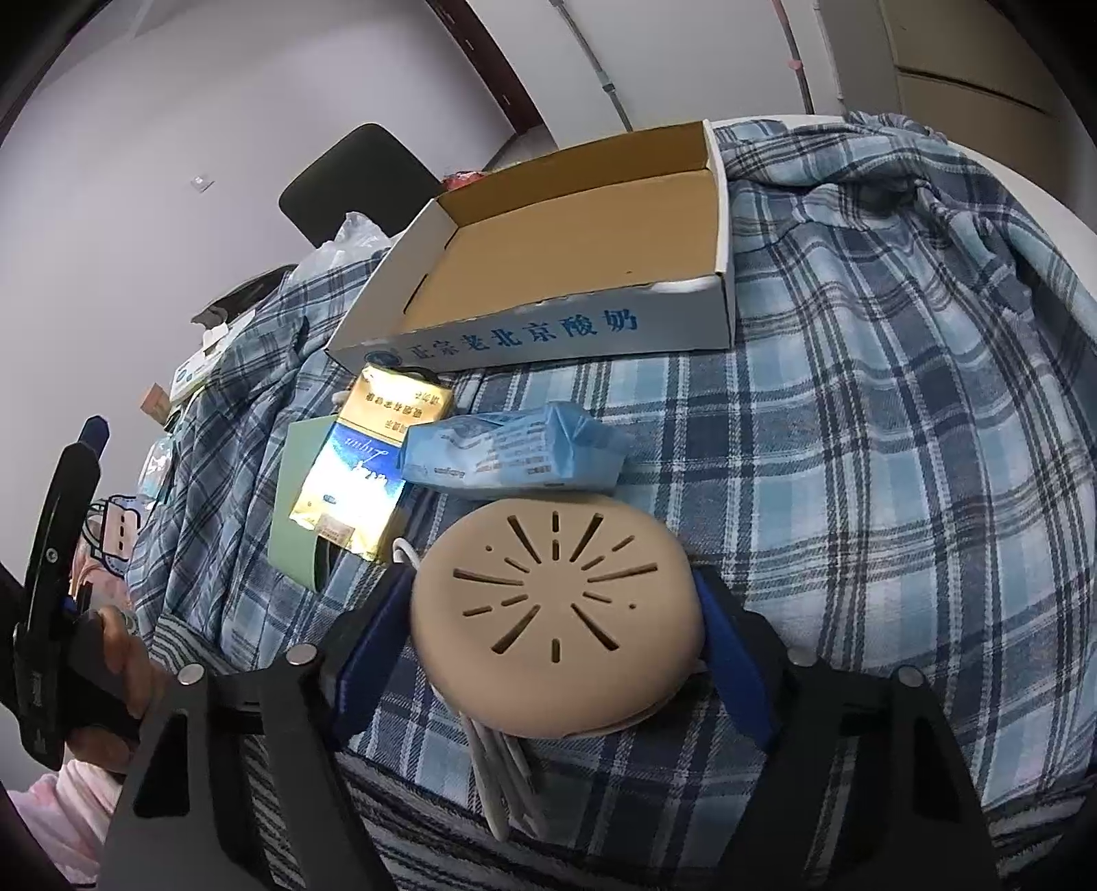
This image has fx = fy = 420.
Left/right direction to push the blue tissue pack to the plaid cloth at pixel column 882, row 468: right.
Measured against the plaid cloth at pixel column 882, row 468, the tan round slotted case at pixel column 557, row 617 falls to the left in the image.
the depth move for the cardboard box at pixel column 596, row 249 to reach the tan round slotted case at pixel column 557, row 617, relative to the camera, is closer
